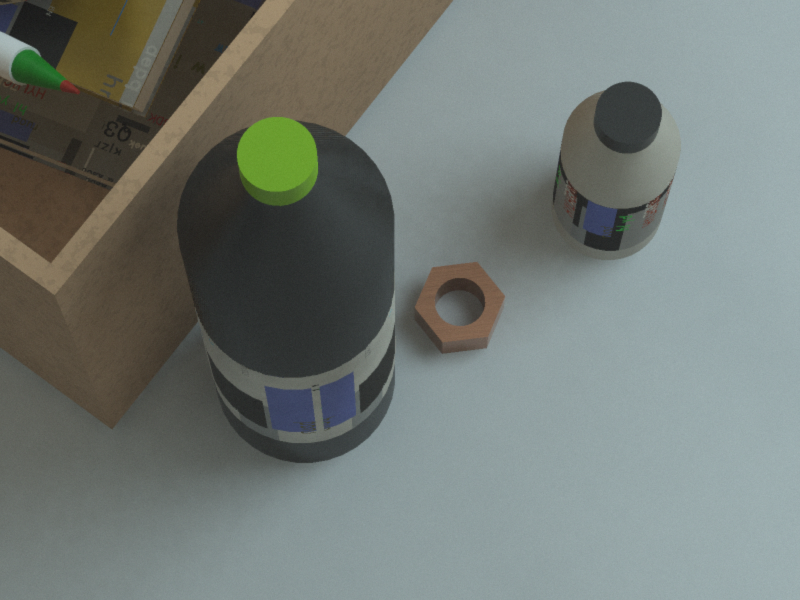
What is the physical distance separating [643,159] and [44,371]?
304 millimetres

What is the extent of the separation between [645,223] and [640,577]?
170 millimetres

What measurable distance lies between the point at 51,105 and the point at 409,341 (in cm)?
21.3

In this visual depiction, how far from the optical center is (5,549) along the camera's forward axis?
124.6cm

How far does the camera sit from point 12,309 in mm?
1151

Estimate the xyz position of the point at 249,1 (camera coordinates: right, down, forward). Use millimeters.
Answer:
(-76, -150, 1308)

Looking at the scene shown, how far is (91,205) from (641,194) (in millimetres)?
280

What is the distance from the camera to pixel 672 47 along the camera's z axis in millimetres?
1323

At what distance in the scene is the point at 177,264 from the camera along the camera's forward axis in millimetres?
1182

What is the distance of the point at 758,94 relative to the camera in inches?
51.79

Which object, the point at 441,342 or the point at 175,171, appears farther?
the point at 441,342

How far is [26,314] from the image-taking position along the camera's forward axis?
1138 mm

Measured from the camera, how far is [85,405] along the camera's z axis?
125.1cm

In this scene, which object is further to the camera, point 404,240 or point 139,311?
point 404,240

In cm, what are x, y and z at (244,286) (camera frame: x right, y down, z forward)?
(-6.1, -0.5, 102.5)

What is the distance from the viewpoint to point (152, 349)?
1235mm

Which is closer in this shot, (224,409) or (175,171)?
(175,171)
